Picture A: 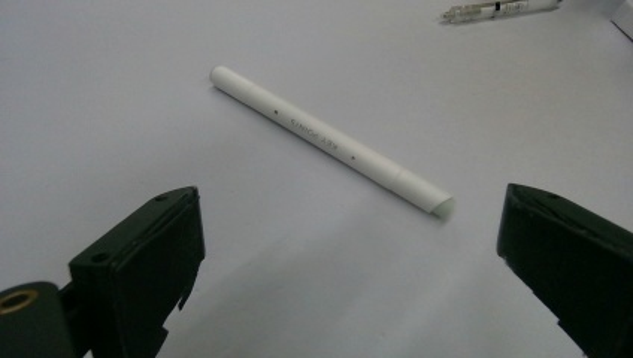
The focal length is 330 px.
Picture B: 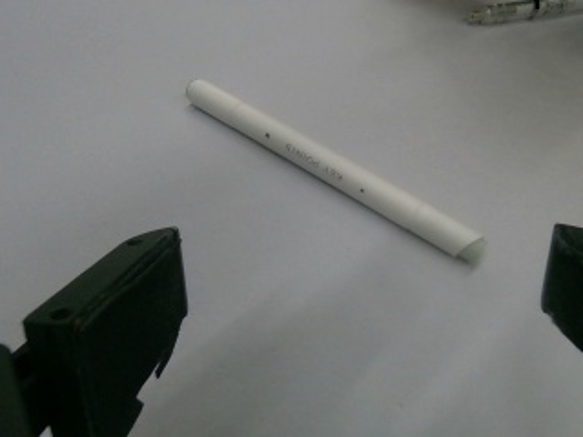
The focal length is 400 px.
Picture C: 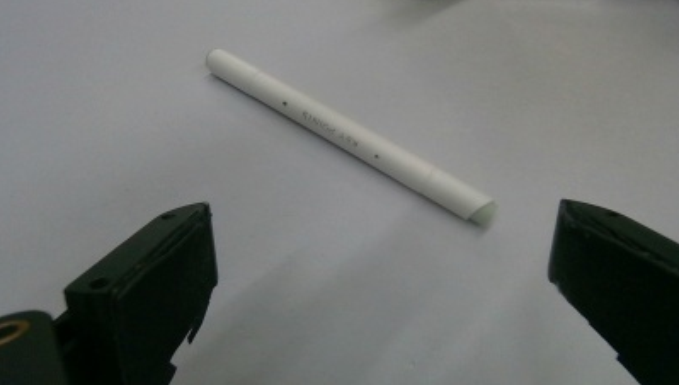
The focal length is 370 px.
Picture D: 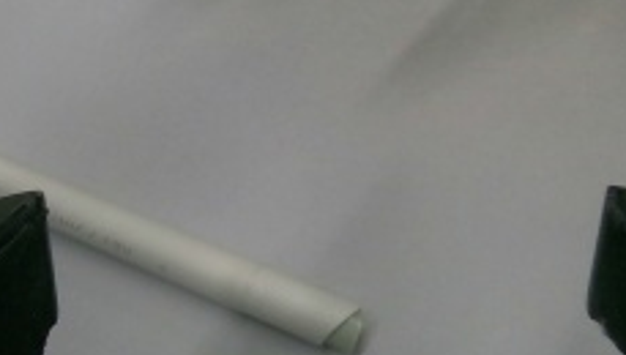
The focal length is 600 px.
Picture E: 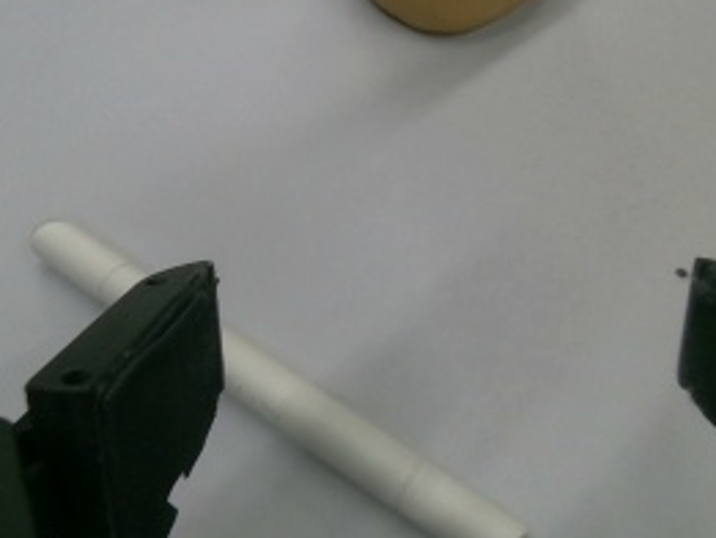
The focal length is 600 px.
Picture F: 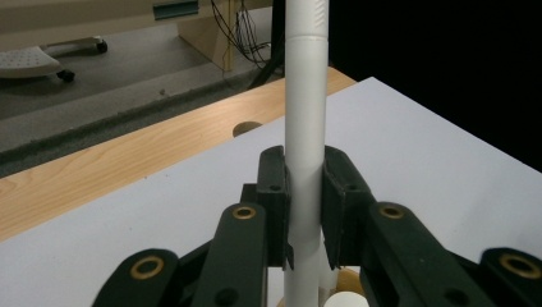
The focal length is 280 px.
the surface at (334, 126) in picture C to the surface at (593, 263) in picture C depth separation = 82 millimeters.
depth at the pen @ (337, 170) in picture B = 160 millimeters.
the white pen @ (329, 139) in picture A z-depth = 161 millimeters.
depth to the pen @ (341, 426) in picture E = 136 millimeters.
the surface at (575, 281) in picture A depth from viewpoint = 66 millimeters.
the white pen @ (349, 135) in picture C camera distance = 155 millimeters.
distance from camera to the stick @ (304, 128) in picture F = 89 millimeters.
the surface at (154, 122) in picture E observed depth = 196 millimeters.
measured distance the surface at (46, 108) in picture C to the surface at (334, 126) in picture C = 124 millimeters.
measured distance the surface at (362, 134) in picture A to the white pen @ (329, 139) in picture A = 27 millimeters.
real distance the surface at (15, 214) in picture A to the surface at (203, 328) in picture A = 92 millimeters.
